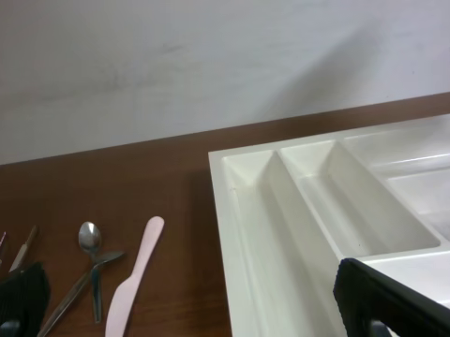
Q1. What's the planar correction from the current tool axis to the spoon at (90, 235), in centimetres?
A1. Go 12.6 cm to the left and 16.2 cm down.

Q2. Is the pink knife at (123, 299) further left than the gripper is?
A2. yes

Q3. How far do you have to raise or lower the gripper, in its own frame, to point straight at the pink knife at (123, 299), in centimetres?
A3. The gripper should go 17.6 cm down.

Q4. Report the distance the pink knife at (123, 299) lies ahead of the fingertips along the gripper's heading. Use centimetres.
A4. About 14.3 cm along the axis.

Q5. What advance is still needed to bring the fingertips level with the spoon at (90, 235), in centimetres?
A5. Around 22.5 cm forward.

